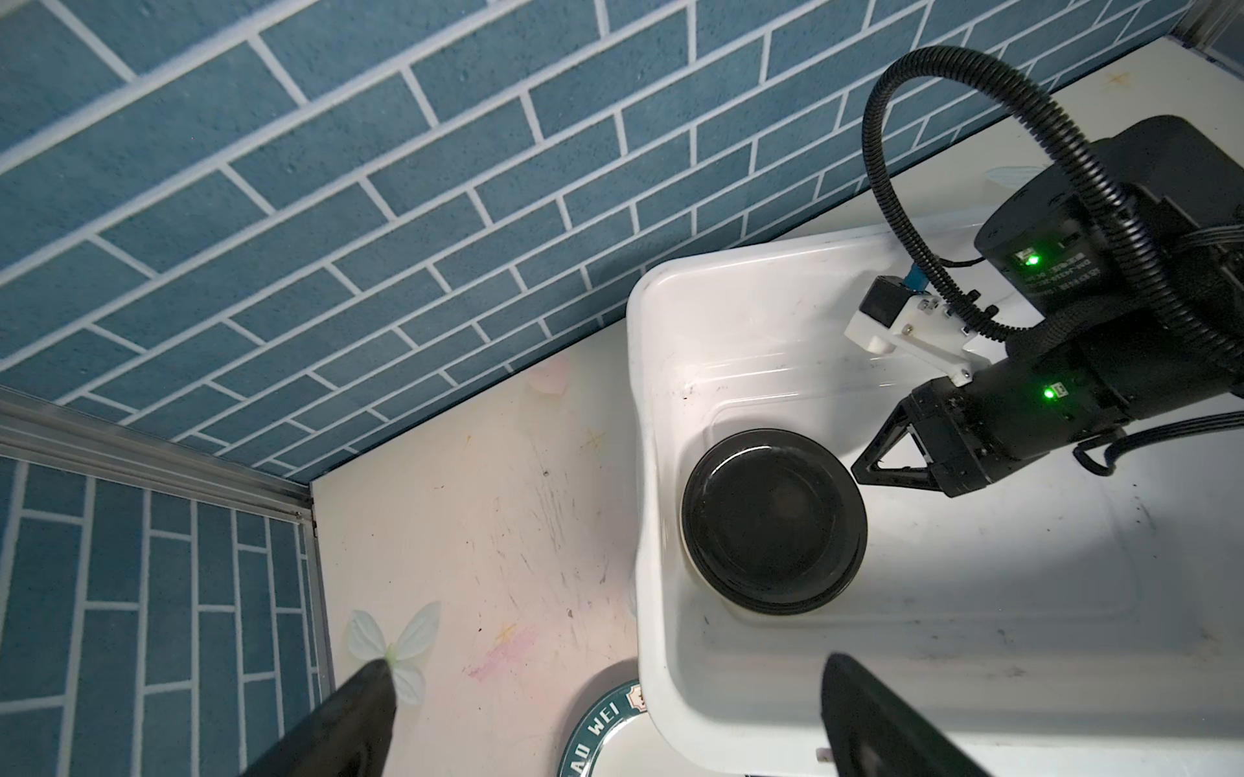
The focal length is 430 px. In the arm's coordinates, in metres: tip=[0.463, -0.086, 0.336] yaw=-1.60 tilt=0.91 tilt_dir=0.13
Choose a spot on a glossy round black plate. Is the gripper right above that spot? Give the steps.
Glossy round black plate: pixel (775, 524)
Where the gripper would land: (660, 651)
Gap right in the image ≈ 0.097 m
Gap up in the image ≈ 0.090 m
Image right, in the arm's axes = (cos(yaw), sin(yaw)) = (cos(-1.60), sin(-1.60)) = (-0.029, -1.000)
Image up, in the arm's axes = (-sin(yaw), cos(yaw)) = (1.000, -0.029)
Move = gap right × image right + gap up × image up = 0.097 × (-0.029, -1.000) + 0.090 × (1.000, -0.029) = (0.087, -0.100) m
Goal = tip + move = (0.463, -0.086) + (0.087, -0.100) = (0.550, -0.186) m
Length of the move = √(0.087² + (-0.100)²) = 0.133 m
Lined up (within 0.02 m)? 0.133 ≥ 0.02, so no
